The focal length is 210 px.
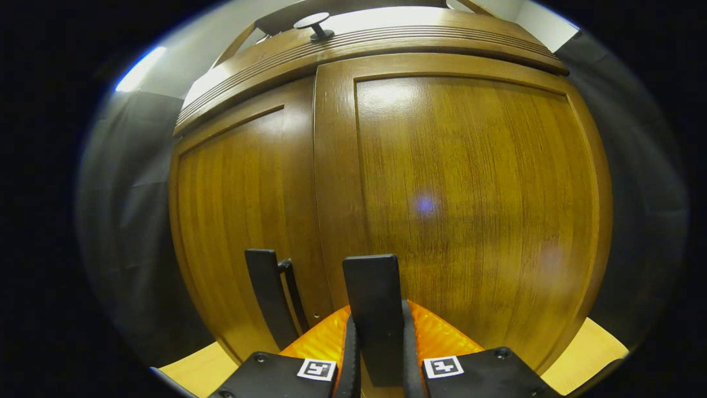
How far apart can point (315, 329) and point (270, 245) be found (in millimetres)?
106

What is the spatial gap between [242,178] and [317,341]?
0.589ft

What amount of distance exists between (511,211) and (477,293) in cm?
7.7

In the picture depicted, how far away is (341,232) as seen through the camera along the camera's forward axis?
0.479 ft

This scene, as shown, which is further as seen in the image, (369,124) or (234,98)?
(234,98)

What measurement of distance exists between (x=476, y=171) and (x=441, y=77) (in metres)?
0.096

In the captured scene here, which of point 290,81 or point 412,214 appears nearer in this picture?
point 412,214

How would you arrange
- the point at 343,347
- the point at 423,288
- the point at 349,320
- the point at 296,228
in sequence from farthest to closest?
the point at 296,228 → the point at 423,288 → the point at 349,320 → the point at 343,347

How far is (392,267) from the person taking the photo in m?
0.105

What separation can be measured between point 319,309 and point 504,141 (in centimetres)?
22.0

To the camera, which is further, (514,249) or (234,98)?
(234,98)

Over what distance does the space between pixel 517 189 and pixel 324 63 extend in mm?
214

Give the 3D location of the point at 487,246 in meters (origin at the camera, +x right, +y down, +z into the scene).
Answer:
(0.096, 0.037, 0.123)

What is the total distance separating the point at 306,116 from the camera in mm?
171

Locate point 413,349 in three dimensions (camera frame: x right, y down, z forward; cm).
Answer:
(2.5, 7.8, 6.8)

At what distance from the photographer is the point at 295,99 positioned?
0.177 m

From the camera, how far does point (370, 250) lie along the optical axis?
14.3 cm

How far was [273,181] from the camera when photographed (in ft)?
0.589

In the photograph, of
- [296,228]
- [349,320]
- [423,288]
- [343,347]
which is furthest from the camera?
[296,228]

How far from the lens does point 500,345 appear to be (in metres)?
0.113

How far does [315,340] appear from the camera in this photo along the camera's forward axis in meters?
0.084

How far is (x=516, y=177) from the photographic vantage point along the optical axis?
0.118m

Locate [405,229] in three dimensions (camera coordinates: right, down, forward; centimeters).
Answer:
(3.6, 2.4, 13.9)
